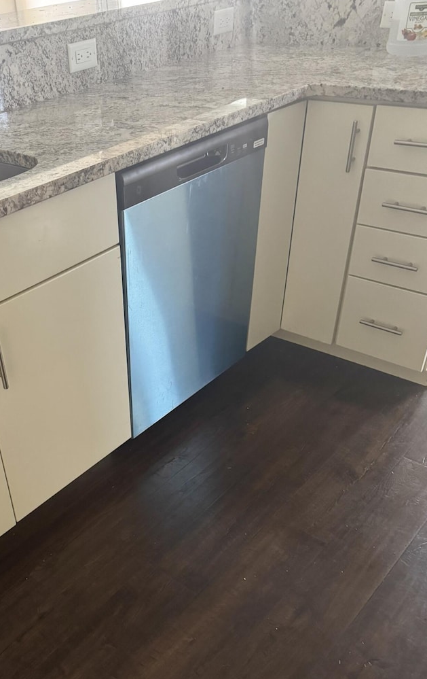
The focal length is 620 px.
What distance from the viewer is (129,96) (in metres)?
1.78

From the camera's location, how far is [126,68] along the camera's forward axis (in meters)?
1.98

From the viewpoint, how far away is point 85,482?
1752 mm

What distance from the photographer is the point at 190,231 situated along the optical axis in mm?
1617

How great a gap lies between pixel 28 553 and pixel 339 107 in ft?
4.93

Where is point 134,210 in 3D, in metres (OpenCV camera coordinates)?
(-0.18, -0.29, 1.41)

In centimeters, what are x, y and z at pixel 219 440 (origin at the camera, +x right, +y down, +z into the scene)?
(2, 31, 191)

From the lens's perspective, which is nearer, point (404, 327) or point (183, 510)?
point (183, 510)

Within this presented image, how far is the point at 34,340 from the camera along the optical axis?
4.23 ft

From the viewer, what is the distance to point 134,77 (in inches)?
78.6

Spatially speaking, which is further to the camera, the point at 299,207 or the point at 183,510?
the point at 299,207

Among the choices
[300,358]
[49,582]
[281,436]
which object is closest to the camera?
[49,582]

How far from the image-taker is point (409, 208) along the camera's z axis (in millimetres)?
1849

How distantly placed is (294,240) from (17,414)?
117 centimetres

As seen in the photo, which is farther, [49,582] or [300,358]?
[300,358]

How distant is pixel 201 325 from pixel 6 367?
69 cm

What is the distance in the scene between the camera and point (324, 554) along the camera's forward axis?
1.55m

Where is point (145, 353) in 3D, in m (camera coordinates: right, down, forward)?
(-0.18, 0.04, 1.63)

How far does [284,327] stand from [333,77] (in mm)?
853

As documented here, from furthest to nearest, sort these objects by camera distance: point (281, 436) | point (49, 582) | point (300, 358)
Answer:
point (300, 358) > point (281, 436) > point (49, 582)

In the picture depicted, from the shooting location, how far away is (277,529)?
5.31 ft

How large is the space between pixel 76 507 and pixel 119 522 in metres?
0.13

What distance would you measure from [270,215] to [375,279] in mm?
396
